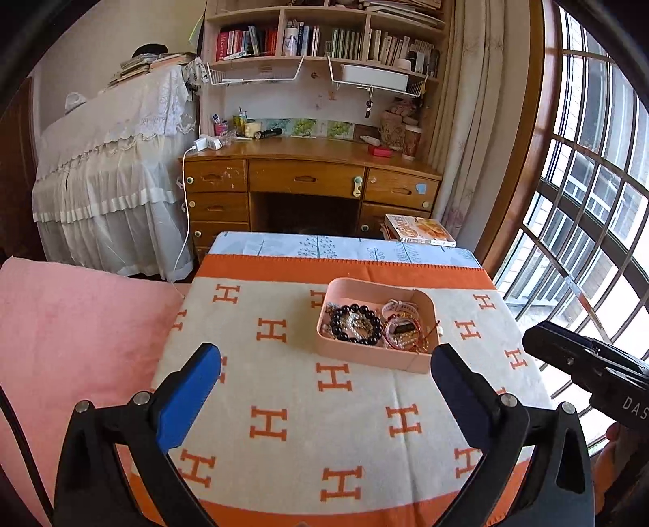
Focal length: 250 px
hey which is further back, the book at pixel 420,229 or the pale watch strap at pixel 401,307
The book
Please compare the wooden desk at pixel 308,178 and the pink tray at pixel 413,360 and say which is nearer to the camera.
The pink tray
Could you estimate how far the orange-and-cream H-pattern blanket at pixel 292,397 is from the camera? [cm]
Approximately 29.7 centimeters
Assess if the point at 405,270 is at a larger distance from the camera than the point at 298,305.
Yes
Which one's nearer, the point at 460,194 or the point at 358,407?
The point at 358,407
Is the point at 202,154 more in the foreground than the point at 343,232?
Yes
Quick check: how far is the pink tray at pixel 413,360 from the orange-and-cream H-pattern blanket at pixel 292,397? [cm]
Approximately 17.3 centimeters
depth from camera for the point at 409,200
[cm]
Approximately 103.3 centimeters
